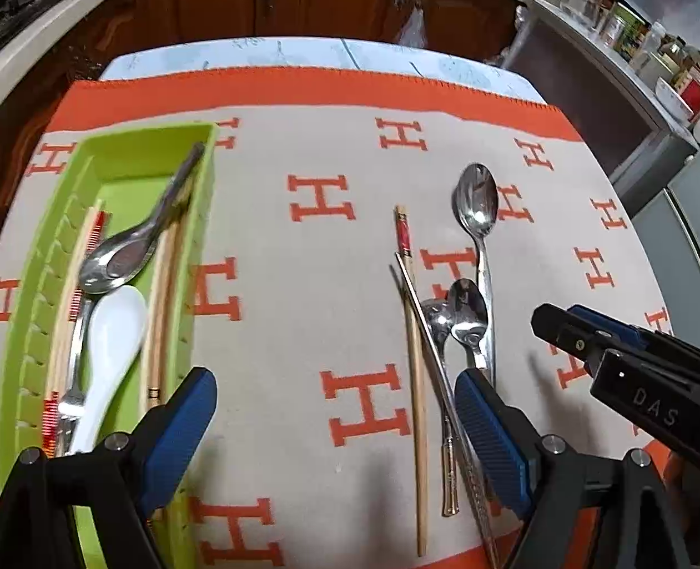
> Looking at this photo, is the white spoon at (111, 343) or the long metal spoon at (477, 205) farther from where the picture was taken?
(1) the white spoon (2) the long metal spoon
2
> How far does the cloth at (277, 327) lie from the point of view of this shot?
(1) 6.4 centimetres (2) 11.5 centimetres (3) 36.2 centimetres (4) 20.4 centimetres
4
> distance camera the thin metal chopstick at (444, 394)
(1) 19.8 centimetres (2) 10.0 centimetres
1
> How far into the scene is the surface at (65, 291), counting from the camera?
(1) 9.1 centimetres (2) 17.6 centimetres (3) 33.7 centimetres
2
